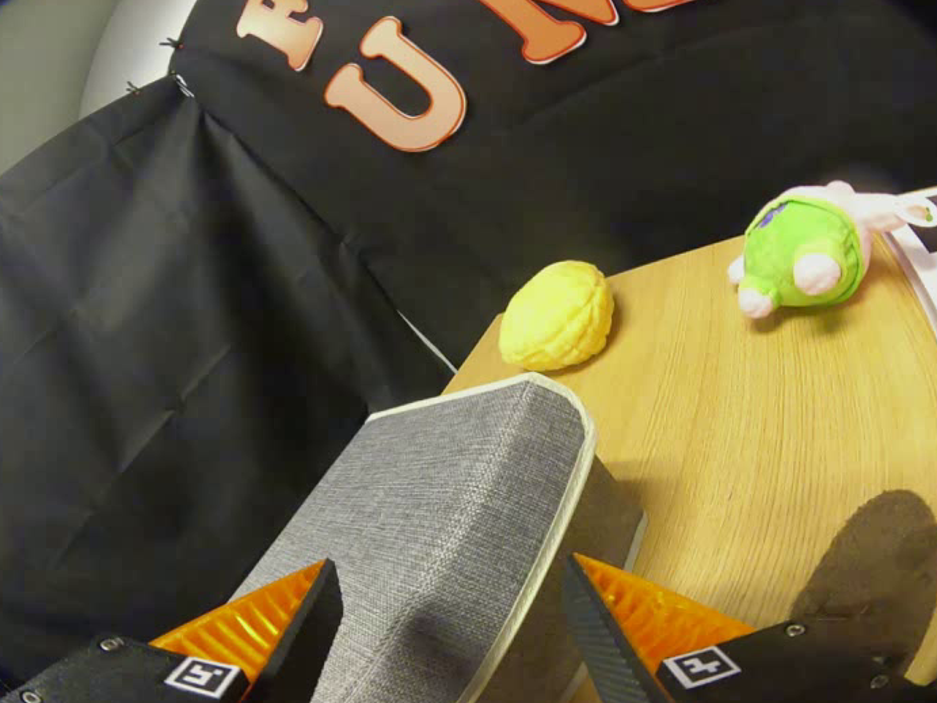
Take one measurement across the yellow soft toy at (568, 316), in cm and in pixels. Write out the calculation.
Physical size ≈ 14.0 cm
Opposite edges: (503, 316), (612, 316)
Size in the image = 612 − 503 = 109 px
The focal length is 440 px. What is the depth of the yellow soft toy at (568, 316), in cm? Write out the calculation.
Depth = focal length × physical size ÷ size in the image = 440 × 14.0 ÷ 109 = 56.5 cm
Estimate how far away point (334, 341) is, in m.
1.035
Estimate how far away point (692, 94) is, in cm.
44.2
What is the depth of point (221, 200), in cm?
96.7
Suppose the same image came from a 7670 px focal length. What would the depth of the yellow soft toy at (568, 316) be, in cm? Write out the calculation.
Depth = focal length × physical size ÷ size in the image = 7670 × 14.0 ÷ 109 = 985.1 cm
